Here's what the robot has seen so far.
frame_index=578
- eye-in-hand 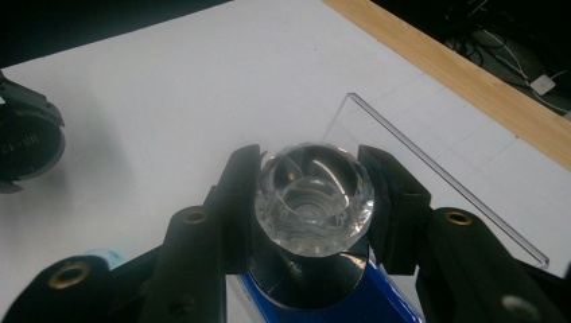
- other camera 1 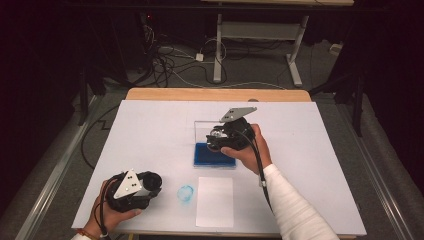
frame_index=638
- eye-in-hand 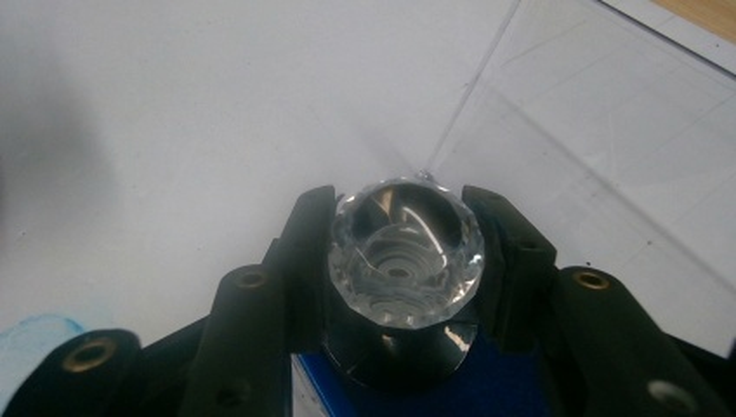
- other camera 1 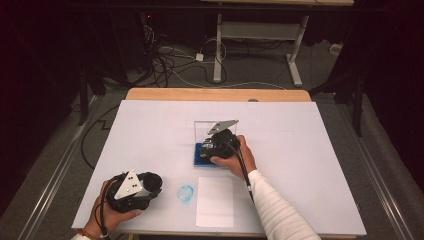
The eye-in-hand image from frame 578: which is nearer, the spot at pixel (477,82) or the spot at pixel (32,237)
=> The spot at pixel (32,237)
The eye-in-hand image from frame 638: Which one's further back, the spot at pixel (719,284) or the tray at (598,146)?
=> The tray at (598,146)
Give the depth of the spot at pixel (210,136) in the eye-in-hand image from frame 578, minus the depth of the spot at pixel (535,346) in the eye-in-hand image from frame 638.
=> 20.8 centimeters
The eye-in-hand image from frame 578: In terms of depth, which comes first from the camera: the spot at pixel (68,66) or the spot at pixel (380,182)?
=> The spot at pixel (380,182)
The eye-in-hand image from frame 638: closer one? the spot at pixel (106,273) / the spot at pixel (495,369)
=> The spot at pixel (495,369)
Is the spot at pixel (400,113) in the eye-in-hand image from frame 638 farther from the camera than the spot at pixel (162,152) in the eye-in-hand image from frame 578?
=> No
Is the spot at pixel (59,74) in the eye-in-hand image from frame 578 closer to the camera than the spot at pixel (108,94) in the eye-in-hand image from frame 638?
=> No
